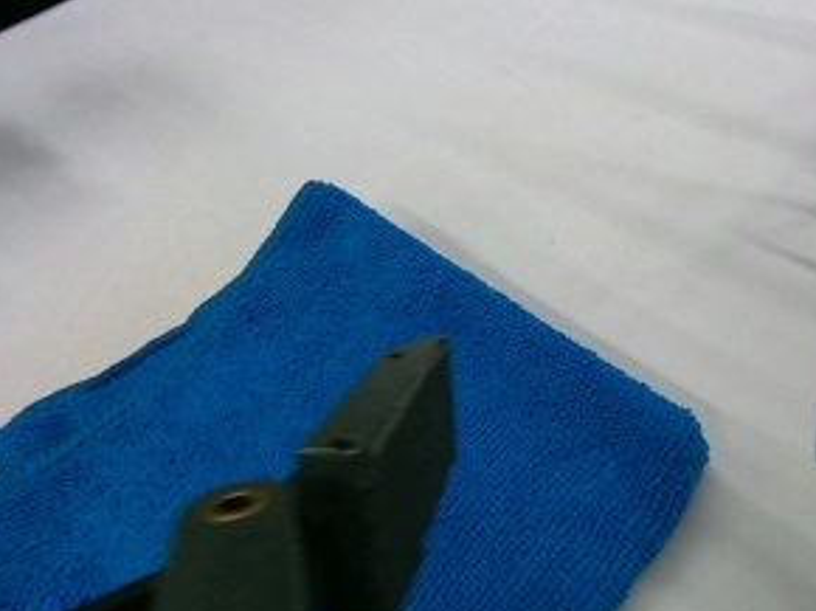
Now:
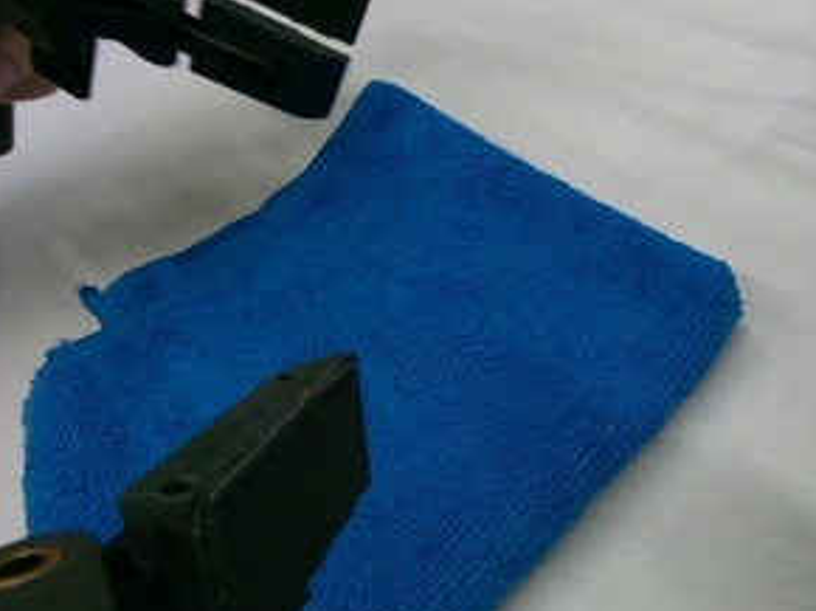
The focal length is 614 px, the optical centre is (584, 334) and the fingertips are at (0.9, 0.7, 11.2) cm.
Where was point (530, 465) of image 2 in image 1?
out of view
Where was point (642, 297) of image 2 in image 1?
[601, 445]
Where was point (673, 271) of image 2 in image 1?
[634, 419]
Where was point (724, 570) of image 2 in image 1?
out of view
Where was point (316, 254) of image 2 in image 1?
[247, 381]
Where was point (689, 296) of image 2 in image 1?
[652, 449]
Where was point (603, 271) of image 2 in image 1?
[559, 413]
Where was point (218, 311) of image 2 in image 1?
[135, 450]
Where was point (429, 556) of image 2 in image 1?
out of view
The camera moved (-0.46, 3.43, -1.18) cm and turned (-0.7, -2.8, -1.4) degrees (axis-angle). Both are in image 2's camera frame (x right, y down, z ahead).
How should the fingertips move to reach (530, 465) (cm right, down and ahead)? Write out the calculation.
Same point in image 1: out of view, so can't triangulate
Depth: about 14.1 cm
Right of the camera = (x - centre x) * depth / focal length = (530 - 584) * 14.1 / 614 = -1.2 cm
Down from the camera = (y - centre y) * depth / focal length = (465 - 334) * 14.1 / 614 = 3.0 cm
Offset = (right, down, depth) - fingertips = (-1.2, 3.0, 14.1) - (0.9, 0.7, 11.2) = (-2.1, 2.3, 2.9) cm
Between the fingers? no
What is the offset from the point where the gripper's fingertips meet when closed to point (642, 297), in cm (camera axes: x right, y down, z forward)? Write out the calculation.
Same point in image 1: (601, 445)
Lens distortion: small
Without the rotation = (601, 445) rotated by (0.7, 2.8, 1.4) degrees = (628, 438)
Parallax in y = 438 - 297 = 141 px
Pixels from centre = 438 - 334 = 104 px
Depth = (focal length * move down - pixels from centre * move ahead) / parallax = (614 * 3.43 - 104 * (-1.18)) / 141 = (2106.02 - (-122.72)) / 141 = 2228.74 / 141 = 15.8 cm
Right of the camera = (x - centre x) * depth / focal length = (642 - 584) * 15.8 / 614 = 1.5 cm
Down from the camera = (y - centre y) * depth / focal length = (297 - 334) * 15.8 / 614 = -1.0 cm
Offset = (right, down, depth) - fingertips = (1.5, -1.0, 15.8) - (0.9, 0.7, 11.2) = (0.6, -1.7, 4.6) cm
Between the fingers? no
